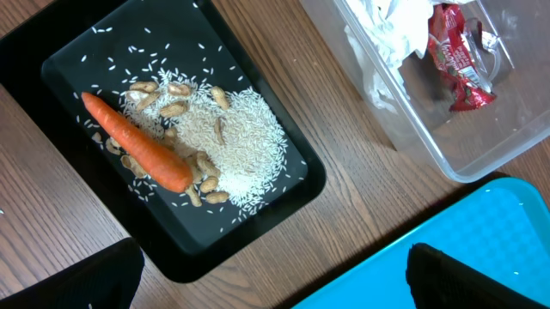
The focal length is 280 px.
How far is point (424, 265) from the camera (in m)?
0.086
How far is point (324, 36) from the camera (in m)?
0.286
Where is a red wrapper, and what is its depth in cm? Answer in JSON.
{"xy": [448, 50], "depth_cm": 25.3}
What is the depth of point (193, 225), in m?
0.305
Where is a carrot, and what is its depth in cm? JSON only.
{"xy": [167, 168], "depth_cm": 26.2}
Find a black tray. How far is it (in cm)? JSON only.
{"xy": [184, 257], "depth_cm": 30.4}
